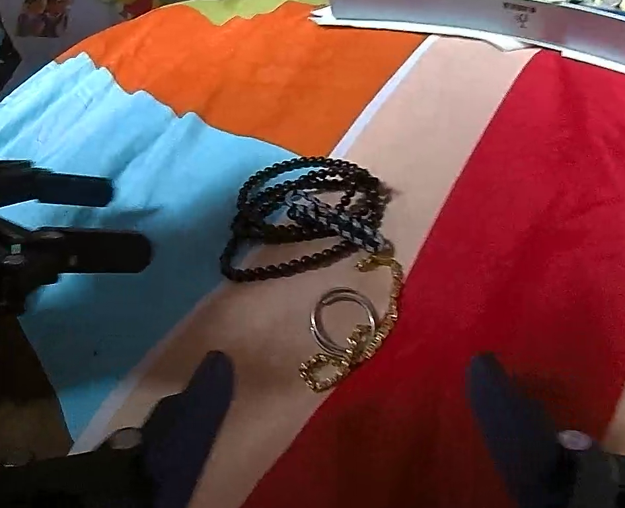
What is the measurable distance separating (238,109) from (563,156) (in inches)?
9.50

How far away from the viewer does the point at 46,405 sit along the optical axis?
16.3 cm

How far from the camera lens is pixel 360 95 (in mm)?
271

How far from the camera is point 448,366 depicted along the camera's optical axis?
15.2cm

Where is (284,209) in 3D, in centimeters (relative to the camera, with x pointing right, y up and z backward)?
(-1.6, 2.6, -23.5)

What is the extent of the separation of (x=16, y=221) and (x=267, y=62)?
251mm

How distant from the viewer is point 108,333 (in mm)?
195

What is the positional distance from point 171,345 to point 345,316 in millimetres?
83

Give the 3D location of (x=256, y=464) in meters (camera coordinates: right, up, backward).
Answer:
(-0.022, -0.079, -0.138)

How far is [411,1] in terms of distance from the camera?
0.874 ft

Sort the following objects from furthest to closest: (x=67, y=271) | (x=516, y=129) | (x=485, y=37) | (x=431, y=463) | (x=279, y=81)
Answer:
1. (x=279, y=81)
2. (x=485, y=37)
3. (x=516, y=129)
4. (x=67, y=271)
5. (x=431, y=463)

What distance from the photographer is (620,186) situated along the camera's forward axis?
151 millimetres

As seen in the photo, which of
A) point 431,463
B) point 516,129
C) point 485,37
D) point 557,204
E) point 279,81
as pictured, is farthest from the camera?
point 279,81

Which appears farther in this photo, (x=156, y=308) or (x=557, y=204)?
(x=156, y=308)

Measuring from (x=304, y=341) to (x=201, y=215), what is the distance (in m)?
0.113

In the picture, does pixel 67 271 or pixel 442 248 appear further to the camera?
pixel 442 248

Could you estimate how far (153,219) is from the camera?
0.822 ft

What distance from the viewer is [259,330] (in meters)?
0.182

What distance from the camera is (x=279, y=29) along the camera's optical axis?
1.204 ft

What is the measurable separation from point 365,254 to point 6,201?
0.202 metres

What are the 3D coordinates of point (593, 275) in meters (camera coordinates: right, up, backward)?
(0.114, -0.009, -0.137)

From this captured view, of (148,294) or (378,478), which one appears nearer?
(378,478)

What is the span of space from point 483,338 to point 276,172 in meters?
0.160
